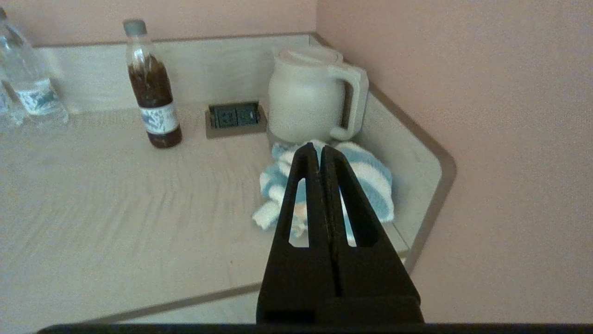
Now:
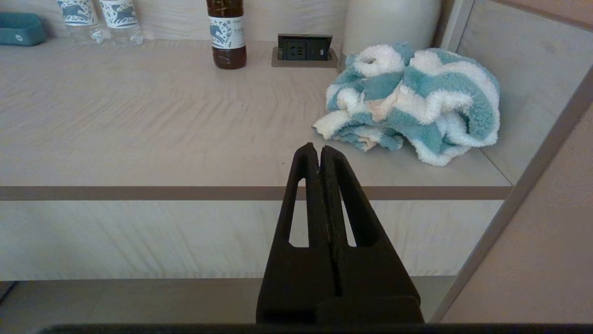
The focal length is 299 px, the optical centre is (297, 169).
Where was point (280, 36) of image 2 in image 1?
[210, 106]
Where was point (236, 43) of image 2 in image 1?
[169, 127]
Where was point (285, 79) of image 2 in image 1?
[221, 153]
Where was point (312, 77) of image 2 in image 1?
[246, 147]
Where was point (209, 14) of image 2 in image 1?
[139, 105]
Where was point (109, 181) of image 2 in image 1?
[76, 315]
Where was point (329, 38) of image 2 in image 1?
[256, 102]
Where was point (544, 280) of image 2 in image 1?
[437, 313]
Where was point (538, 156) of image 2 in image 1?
[421, 231]
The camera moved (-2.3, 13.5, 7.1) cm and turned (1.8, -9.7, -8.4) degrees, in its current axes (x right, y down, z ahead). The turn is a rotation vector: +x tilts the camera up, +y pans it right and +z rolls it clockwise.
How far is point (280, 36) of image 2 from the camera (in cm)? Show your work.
Same point in image 1: (210, 106)
Lens distortion: small
With the camera's turn undone = (210, 106) rotated by (-1.8, 9.7, 8.4) degrees = (272, 110)
Shift in y = 110 - 36 = 74 px
Pixels from centre = 110 - 169 = -59 px
Depth = (focal length * move down - pixels from centre * move ahead) / shift = (299 * 13.5 - (-59) * 7.1) / 74 = (4036.5 - (-418.9)) / 74 = 4455.4 / 74 = 60.2 cm
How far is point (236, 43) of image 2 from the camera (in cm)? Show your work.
Same point in image 1: (169, 127)
Lens distortion: small
With the camera's turn undone = (169, 127) rotated by (-1.8, 9.7, 8.4) degrees = (232, 125)
Shift in y = 125 - 43 = 82 px
Pixels from centre = 125 - 169 = -44 px
Depth = (focal length * move down - pixels from centre * move ahead) / shift = (299 * 13.5 - (-44) * 7.1) / 82 = (4036.5 - (-312.4)) / 82 = 4348.9 / 82 = 53.0 cm
